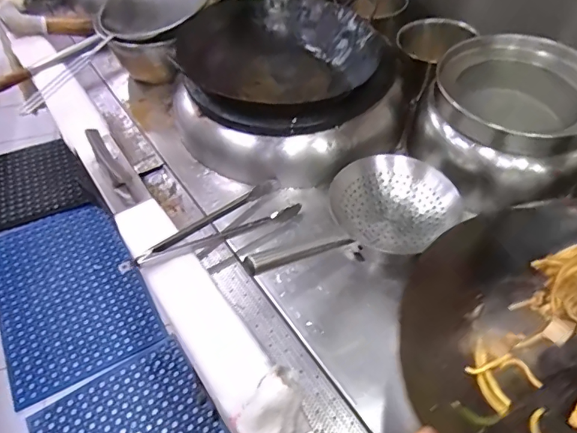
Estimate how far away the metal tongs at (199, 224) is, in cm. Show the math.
Endpoints: (131, 261), (301, 206)
Real size ≈ 33.9 cm
Size in the image = √((301 - 131)² + (261 - 206)²) = 179 px
Focal length ≈ 450 px
Distance = focal length · real size / size in the image = 450 · 33.9 / 179 = 85.2 cm
